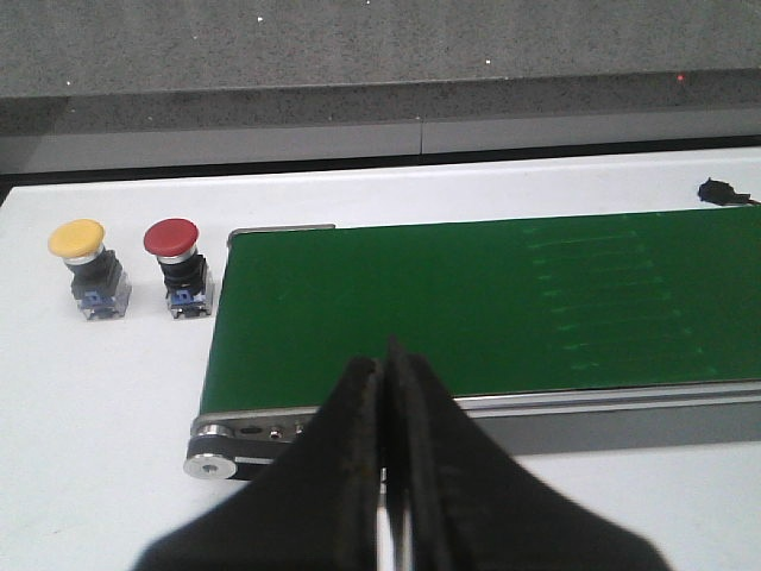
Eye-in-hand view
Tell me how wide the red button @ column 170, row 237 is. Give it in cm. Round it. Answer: 4 centimetres
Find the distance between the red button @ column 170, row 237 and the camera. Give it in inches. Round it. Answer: 17 inches
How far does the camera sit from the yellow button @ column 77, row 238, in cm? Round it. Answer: 42 centimetres
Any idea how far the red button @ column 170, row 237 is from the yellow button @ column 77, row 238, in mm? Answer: 66 millimetres
